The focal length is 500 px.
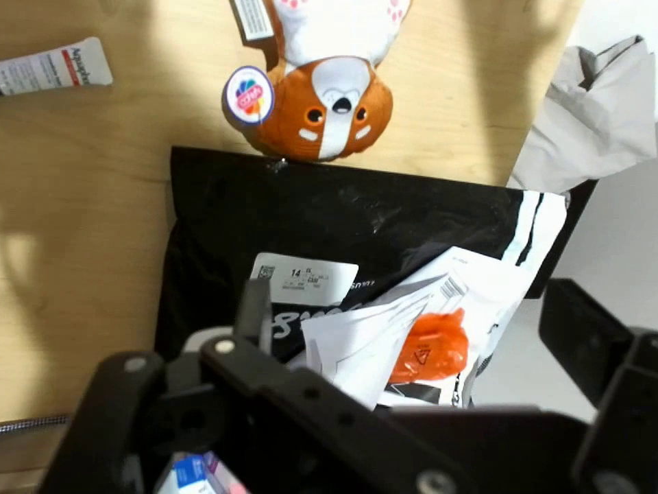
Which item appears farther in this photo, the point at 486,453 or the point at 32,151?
the point at 32,151

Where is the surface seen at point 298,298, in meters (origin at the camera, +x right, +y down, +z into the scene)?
(-0.027, 0.044, 0.434)

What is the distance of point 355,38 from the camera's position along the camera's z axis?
1.076ft

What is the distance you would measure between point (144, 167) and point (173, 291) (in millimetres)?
100

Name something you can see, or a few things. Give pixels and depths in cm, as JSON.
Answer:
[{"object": "black package", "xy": [346, 206], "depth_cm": 41.7}, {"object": "stuffed animal", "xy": [334, 103], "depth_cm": 34.0}]

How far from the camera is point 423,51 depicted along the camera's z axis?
0.398m

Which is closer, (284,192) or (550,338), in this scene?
(550,338)

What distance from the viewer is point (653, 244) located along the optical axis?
1.390 meters

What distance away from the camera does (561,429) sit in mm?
93

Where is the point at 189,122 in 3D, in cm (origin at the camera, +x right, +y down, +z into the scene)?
(-10.0, -8.9, 35.8)

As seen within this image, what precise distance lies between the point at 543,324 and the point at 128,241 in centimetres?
31.4

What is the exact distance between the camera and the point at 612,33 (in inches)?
37.30

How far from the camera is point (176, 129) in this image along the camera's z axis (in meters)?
0.357

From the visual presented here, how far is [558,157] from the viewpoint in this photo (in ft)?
3.608

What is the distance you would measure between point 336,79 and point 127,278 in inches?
8.76

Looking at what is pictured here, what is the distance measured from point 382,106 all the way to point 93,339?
29.8cm

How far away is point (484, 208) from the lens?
0.487 meters

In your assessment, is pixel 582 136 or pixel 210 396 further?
pixel 582 136
